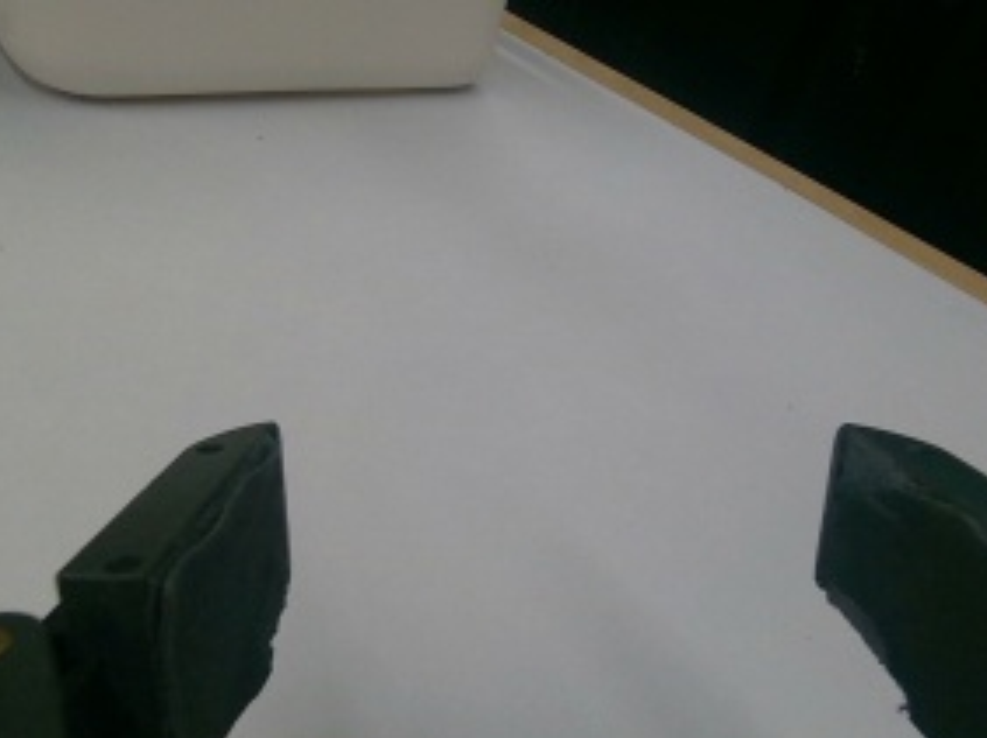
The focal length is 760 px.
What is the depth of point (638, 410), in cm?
24.7
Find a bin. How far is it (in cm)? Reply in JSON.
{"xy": [239, 43], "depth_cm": 33.5}
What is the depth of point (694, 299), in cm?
31.1
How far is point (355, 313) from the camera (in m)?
0.252
